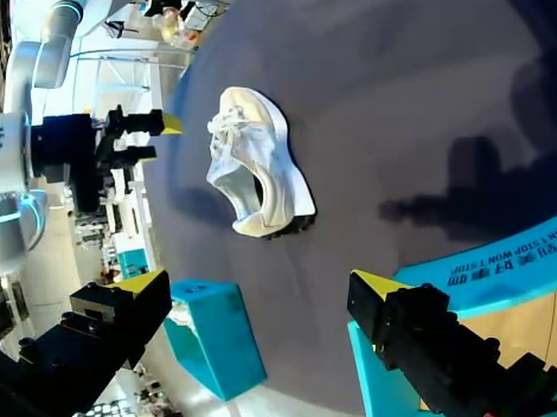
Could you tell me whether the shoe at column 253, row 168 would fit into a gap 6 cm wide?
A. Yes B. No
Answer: B
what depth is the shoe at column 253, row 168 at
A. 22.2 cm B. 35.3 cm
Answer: B
